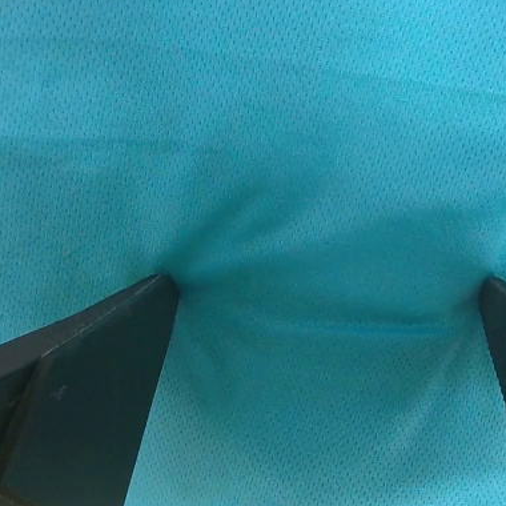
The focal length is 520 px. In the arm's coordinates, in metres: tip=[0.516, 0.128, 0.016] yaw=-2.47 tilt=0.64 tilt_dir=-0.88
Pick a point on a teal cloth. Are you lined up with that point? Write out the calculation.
Teal cloth: pixel (329, 112)
Going straight down, the gripper lands at: (324, 287)
Offset right in the image: about 0.002 m
Offset up in the image: about 0.049 m
Image right, in the arm's axes = (cos(yaw), sin(yaw)) = (cos(-2.47), sin(-2.47)) = (-0.783, -0.622)
Image up, in the arm's axes = (-sin(yaw), cos(yaw)) = (0.622, -0.783)
Move = offset right * image right + offset up * image up = 0.002 * (-0.783, -0.622) + 0.049 * (0.622, -0.783) = (0.029, -0.040) m
Target = tip + move = (0.516, 0.128) + (0.029, -0.040) = (0.545, 0.088) m
Length of the move = sqrt(0.029^2 + (-0.040)^2) = 0.049 m
Lined up (within 0.02 m)? 0.049 >= 0.02, so no
